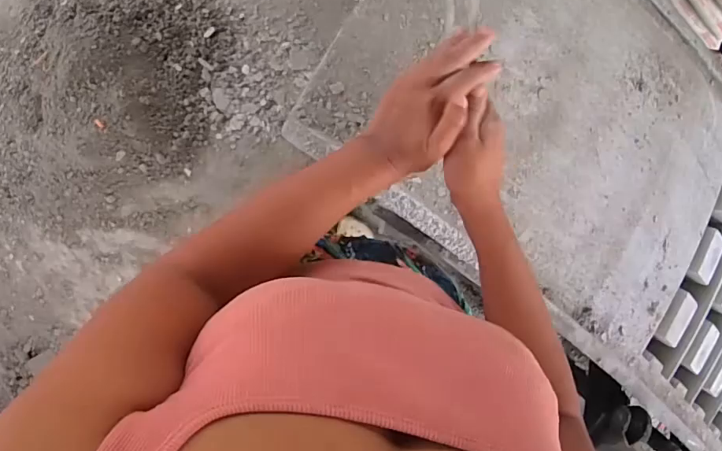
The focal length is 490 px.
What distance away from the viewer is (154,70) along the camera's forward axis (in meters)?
1.21

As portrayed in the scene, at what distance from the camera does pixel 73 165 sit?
3.860 ft

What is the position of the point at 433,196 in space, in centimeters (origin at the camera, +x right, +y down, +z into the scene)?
(8.6, -3.4, 56.4)

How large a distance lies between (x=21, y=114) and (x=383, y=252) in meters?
1.28

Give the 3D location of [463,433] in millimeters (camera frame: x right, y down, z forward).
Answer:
(58, 104, 231)

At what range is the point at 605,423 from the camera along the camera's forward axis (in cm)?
61.8

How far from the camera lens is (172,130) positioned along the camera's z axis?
124.6 centimetres

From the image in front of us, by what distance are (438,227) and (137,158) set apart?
98.4cm

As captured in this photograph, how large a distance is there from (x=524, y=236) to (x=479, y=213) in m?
0.18

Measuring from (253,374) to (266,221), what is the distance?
187 mm

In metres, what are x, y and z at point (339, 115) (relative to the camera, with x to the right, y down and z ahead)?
(-0.022, -0.124, 0.543)

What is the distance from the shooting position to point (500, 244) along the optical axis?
1.410ft

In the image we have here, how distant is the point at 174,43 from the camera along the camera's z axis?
1233 mm

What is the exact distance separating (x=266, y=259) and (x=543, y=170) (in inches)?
14.50

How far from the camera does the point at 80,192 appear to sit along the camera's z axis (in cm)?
120.0

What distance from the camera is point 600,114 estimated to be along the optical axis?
580 mm

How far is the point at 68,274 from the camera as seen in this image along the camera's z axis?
123.8 centimetres
